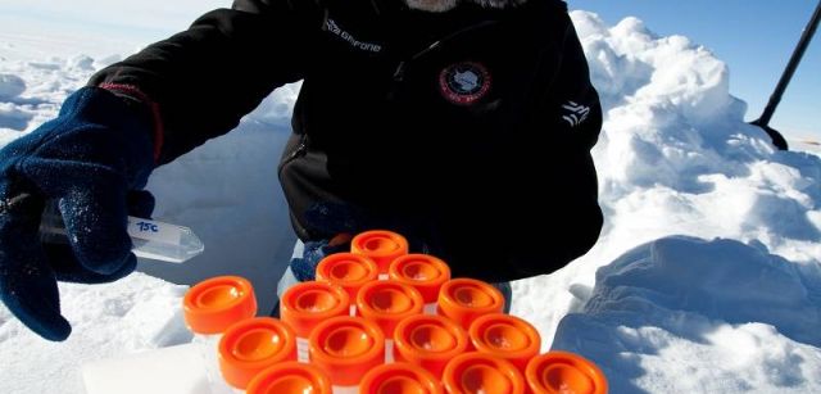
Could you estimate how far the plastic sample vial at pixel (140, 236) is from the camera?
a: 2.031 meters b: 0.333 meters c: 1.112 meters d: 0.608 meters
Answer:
b
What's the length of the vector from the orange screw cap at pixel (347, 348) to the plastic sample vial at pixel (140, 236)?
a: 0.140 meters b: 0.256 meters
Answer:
a
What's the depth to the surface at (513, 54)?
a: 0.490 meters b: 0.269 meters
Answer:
a
